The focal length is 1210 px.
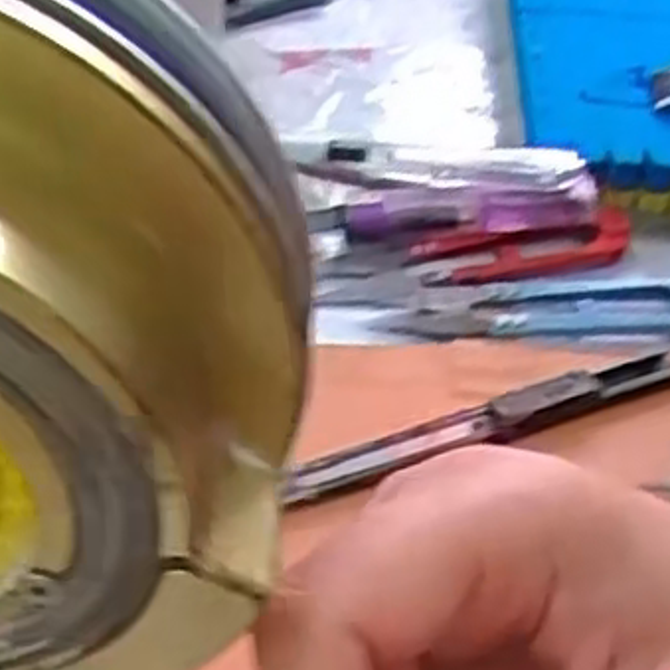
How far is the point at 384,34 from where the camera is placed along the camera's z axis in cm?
49.6

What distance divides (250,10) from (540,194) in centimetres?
15.7

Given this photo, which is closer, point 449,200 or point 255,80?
point 449,200

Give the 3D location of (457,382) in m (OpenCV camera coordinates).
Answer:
(0.035, 0.014, 0.359)

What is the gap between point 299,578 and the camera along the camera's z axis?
179mm

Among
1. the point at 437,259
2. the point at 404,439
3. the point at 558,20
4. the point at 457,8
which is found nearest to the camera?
the point at 404,439

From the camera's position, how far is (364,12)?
502mm

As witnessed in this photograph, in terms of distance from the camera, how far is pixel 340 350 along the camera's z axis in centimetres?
36.5

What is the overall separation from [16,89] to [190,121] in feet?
0.062

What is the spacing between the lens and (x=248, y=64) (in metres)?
0.469

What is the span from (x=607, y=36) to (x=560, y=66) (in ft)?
0.089

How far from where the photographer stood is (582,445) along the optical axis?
1.141 feet

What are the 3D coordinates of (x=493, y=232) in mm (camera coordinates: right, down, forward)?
(49, -32, 400)

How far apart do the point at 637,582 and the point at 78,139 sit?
119 millimetres

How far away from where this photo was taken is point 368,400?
0.351 metres

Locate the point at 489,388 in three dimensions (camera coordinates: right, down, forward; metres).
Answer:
(0.043, 0.016, 0.357)

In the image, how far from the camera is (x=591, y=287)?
1.272ft

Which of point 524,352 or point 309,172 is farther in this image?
point 309,172

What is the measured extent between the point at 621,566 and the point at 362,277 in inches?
8.06

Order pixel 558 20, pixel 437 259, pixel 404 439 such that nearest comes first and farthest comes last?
pixel 404 439, pixel 437 259, pixel 558 20

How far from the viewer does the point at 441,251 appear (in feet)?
1.300

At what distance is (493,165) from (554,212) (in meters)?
0.025

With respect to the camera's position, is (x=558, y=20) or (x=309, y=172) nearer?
(x=309, y=172)
